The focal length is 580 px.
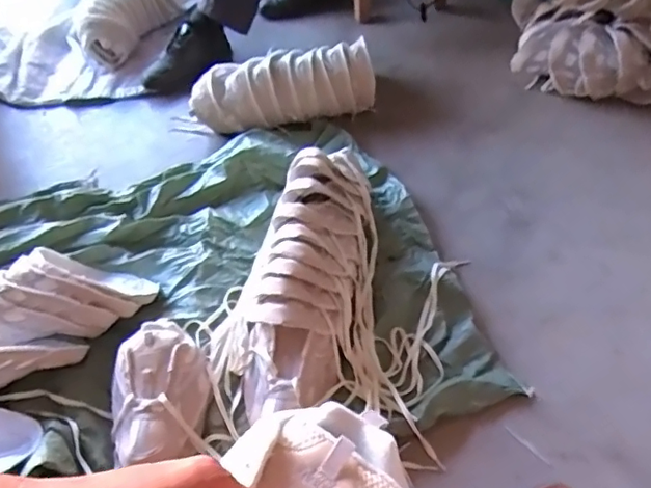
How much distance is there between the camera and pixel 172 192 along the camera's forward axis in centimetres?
117.7

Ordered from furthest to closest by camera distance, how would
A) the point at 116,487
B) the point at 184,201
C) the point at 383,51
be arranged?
1. the point at 383,51
2. the point at 184,201
3. the point at 116,487

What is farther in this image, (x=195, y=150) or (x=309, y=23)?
(x=309, y=23)

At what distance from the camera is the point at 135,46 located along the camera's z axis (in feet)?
4.983

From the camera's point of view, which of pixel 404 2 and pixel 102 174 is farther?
pixel 404 2

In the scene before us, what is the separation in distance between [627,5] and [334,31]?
0.717m

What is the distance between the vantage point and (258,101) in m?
1.278

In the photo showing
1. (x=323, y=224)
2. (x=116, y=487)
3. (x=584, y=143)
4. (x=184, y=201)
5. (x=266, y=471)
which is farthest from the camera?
(x=584, y=143)

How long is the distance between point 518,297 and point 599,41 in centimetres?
58.5

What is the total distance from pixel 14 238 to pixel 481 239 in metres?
0.880

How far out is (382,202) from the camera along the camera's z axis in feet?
3.797

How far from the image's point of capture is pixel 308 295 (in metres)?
0.891

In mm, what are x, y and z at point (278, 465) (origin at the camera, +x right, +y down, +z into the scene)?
(-29, 136, 355)

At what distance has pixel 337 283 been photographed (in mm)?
932

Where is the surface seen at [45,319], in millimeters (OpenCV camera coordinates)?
(-454, 122, 929)

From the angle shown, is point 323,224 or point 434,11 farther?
point 434,11

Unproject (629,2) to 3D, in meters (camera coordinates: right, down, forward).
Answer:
(0.612, -0.486, 1.178)

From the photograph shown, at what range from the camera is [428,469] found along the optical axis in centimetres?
85.7

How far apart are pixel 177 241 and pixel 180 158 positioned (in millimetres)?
307

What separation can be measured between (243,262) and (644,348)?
2.335 feet

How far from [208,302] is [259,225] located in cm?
19.6

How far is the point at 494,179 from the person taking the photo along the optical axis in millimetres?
1240

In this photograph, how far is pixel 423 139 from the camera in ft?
4.311
